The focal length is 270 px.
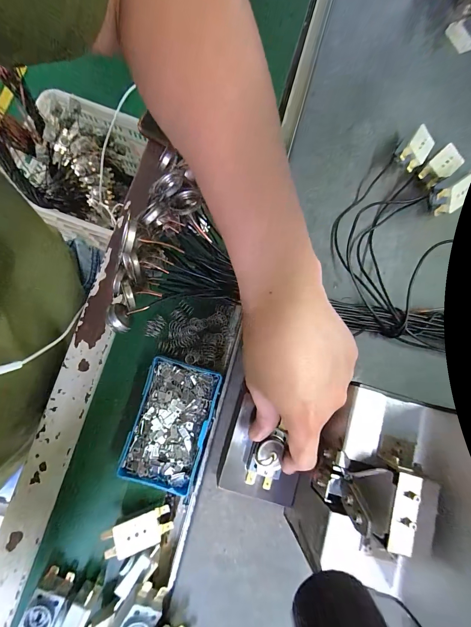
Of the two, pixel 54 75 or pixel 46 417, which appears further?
pixel 54 75

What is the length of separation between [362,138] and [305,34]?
239 millimetres

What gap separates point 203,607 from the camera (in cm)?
22.9

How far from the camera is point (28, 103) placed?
63.9cm

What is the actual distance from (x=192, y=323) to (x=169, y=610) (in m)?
0.244

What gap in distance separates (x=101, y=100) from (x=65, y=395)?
0.798 m

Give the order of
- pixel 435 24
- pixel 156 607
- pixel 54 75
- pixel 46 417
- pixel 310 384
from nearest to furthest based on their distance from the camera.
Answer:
pixel 310 384
pixel 156 607
pixel 46 417
pixel 435 24
pixel 54 75

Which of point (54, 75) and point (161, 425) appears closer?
point (161, 425)

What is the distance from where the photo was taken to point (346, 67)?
34.1 cm

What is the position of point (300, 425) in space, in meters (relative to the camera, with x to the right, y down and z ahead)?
(0.042, 0.071, 0.173)

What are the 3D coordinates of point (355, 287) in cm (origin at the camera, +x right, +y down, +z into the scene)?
(12.6, -2.8, 28.7)

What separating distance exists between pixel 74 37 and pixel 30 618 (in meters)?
0.426

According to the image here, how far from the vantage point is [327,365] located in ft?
0.558

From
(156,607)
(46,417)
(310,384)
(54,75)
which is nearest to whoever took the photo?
(310,384)

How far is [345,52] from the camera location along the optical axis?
1.136 ft

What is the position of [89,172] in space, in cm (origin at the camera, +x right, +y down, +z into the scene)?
(-35.1, -33.8, 65.1)

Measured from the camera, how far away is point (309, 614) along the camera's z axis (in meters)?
0.104

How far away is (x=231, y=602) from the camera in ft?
0.760

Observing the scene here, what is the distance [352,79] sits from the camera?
0.339 m

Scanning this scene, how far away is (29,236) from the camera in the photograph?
0.747 ft

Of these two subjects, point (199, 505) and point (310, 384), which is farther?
point (199, 505)

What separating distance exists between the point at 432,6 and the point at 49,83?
0.826 meters

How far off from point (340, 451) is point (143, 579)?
8.07 inches
